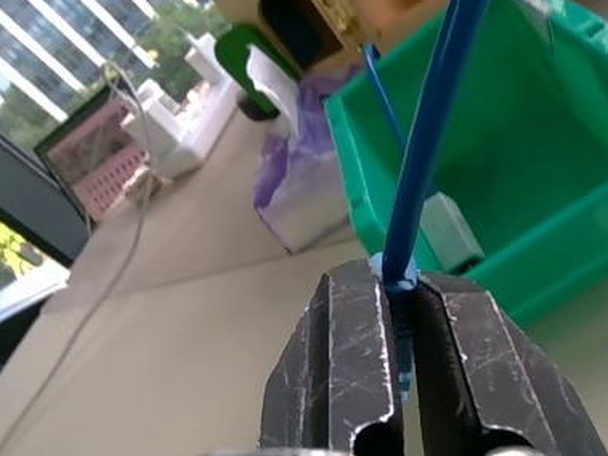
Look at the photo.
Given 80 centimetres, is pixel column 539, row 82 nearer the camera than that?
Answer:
Yes
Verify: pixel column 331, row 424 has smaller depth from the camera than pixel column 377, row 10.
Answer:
Yes
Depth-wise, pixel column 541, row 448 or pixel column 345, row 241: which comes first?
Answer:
Pixel column 541, row 448
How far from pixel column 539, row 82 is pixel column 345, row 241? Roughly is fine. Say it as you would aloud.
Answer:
Fifteen centimetres
